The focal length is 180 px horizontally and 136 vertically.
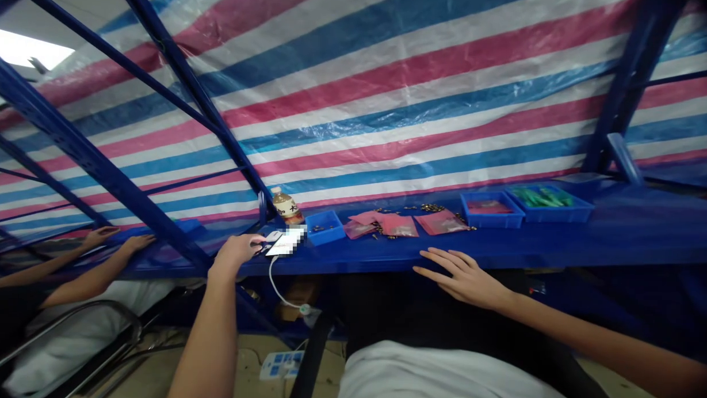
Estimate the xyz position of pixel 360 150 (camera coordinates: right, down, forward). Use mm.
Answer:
(24, -222, 628)

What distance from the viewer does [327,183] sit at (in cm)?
76.8

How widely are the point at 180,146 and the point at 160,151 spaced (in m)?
0.14

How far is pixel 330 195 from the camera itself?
0.79 metres

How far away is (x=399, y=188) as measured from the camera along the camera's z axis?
27.89 inches

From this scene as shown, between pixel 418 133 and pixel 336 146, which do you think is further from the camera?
pixel 336 146

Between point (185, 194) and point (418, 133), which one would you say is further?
point (185, 194)

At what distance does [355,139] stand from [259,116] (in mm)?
366

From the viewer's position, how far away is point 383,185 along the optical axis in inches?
28.20

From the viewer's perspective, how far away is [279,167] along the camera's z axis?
753 mm

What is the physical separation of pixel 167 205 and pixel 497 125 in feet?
4.75

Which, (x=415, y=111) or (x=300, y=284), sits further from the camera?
(x=300, y=284)

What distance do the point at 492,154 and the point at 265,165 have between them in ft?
2.75

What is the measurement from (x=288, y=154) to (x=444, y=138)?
56.0 centimetres

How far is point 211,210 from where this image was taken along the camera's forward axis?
93.4 centimetres

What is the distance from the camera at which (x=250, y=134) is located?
0.68 m

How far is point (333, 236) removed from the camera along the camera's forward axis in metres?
0.48

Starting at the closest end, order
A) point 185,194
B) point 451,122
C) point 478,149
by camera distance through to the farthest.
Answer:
point 451,122
point 478,149
point 185,194

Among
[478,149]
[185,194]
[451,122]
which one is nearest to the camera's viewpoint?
[451,122]

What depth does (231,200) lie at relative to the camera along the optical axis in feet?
2.67

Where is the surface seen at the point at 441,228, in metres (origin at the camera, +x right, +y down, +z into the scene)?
(0.207, 0.093, 0.434)

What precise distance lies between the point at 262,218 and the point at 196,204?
16.12 inches

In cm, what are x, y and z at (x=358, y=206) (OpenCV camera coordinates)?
(2.2, 4.3, 77.5)
